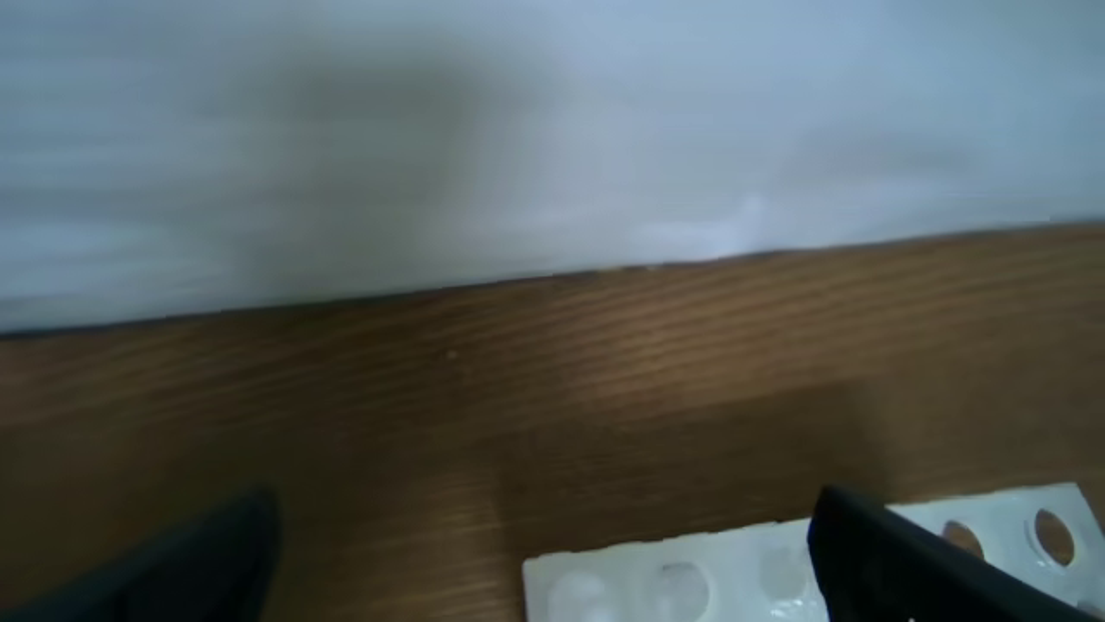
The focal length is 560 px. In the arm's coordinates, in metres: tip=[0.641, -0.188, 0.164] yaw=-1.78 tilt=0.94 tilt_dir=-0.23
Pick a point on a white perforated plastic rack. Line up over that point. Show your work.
White perforated plastic rack: at (727, 576)
Spot straight below the gripper: (533, 553)
Offset right in the picture ≈ 0.058 m
Offset up in the picture ≈ -0.004 m
Picture right, in the arm's axes = (cos(yaw), sin(yaw)) = (cos(-1.78), sin(-1.78)) = (-0.208, -0.978)
Picture up, in the arm's axes = (-sin(yaw), cos(yaw)) = (0.978, -0.208)
Move = offset right * picture right + offset up * picture up = 0.058 * (-0.208, -0.978) + (-0.004) * (0.978, -0.208) = (-0.016, -0.056) m
Goal = tip + move = (0.641, -0.188) + (-0.016, -0.056) = (0.625, -0.244) m
Length of the move = sqrt((-0.016)^2 + (-0.056)^2) = 0.058 m
Lined up before moving (within 0.02 m)? 0.058 >= 0.02, so no
